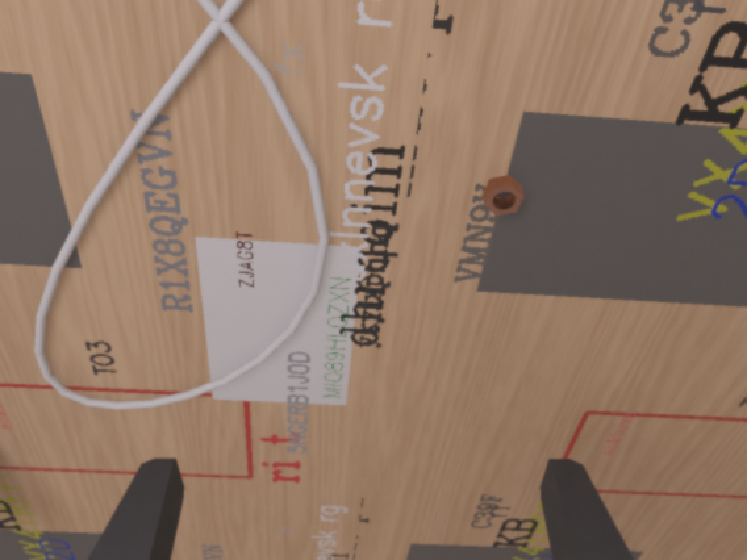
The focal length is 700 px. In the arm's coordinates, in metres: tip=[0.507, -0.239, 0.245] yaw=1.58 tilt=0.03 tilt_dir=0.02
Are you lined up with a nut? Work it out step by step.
Nut: at (505, 203)
Going straight down, the gripper lands at: (366, 59)
Error right in the picture ≈ 0.053 m
Error up in the picture ≈ -0.056 m
Picture right, in the arm's axes = (cos(yaw), sin(yaw)) = (cos(1.58), sin(1.58)) = (-0.009, 1.000)
Picture up, in the arm's axes = (-sin(yaw), cos(yaw)) = (-1.000, -0.009)
Move = error right × picture right + error up × picture up = 0.053 × (-0.009, 1.000) + (-0.056) × (-1.000, -0.009) = (0.056, 0.054) m
New position = tip + move = (0.507, -0.239) + (0.056, 0.054) = (0.563, -0.185) m
Length of the move = √(0.056² + 0.054²) = 0.078 m
Lined up (within 0.02 m)? 0.078 ≥ 0.02, so no
